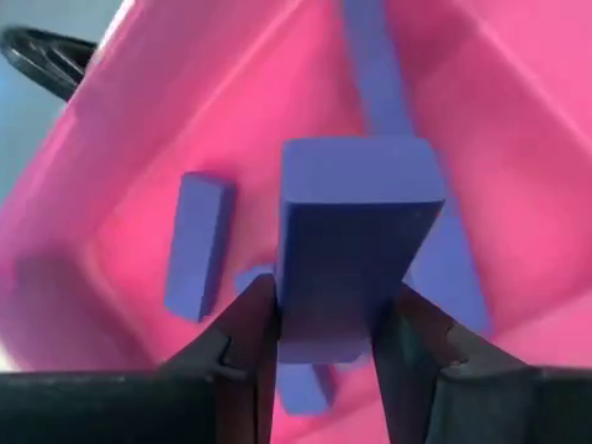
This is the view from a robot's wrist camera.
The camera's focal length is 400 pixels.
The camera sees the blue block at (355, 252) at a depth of 7 centimetres.
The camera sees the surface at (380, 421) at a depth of 20 centimetres.
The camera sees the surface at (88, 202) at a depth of 21 centimetres.
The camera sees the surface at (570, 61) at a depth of 14 centimetres.
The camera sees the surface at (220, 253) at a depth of 21 centimetres.
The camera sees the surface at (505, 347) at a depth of 17 centimetres.
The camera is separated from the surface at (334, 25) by 17 centimetres.
